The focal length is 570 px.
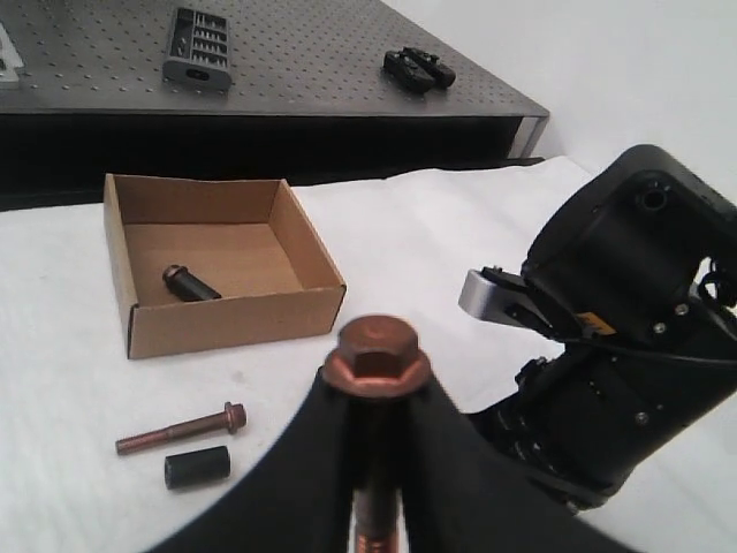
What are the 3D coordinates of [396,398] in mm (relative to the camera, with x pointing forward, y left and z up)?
(95, -5, -24)

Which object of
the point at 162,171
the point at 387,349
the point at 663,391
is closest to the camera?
the point at 387,349

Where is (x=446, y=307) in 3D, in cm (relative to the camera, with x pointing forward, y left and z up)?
(52.2, -7.1, -5.1)

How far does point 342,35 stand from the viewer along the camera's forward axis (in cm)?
91.4

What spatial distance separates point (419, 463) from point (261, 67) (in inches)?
26.89

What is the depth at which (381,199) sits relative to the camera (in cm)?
64.9

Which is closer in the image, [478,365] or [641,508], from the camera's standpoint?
[641,508]

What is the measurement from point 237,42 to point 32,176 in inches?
13.41

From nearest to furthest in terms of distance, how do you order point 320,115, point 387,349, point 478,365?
point 387,349 < point 478,365 < point 320,115

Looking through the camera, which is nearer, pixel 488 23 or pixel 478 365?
pixel 478 365

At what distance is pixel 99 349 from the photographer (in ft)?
1.228

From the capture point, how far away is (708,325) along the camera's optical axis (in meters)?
0.229

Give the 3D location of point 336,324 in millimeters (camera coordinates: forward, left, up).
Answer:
(460, 27, -59)

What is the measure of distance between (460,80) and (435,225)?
1.253 ft

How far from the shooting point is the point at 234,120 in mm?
586

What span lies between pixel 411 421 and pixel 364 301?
401mm

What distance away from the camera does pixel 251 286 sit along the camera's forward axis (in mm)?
462

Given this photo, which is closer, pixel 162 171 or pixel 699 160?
pixel 162 171

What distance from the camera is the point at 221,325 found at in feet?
1.274

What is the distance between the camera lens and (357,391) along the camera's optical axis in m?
0.095

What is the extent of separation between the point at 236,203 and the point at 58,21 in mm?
320

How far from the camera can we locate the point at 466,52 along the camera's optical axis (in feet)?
3.452

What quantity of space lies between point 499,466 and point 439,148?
0.755 meters
